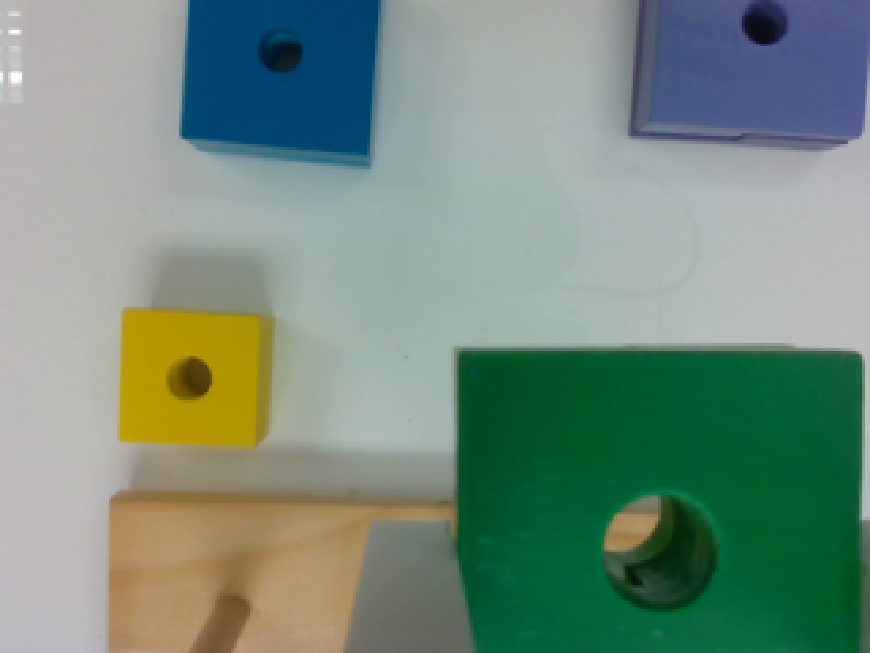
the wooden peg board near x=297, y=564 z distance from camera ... 32 cm
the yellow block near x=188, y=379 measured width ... 5 cm
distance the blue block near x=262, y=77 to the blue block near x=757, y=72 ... 18 cm
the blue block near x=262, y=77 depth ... 30 cm
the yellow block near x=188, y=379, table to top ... 3 cm
